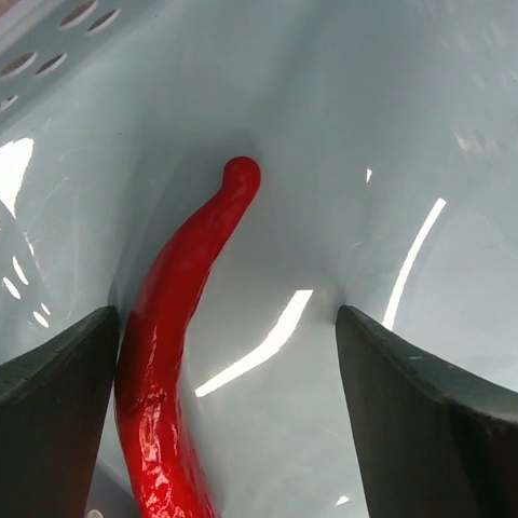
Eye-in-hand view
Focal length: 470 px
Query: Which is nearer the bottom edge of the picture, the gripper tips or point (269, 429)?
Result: Point (269, 429) is nearer the bottom of the picture than the gripper tips.
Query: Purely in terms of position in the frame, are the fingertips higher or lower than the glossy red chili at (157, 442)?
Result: In the frame, the fingertips appear higher than the glossy red chili at (157, 442).
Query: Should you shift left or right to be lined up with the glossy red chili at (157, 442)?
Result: Looks like left.
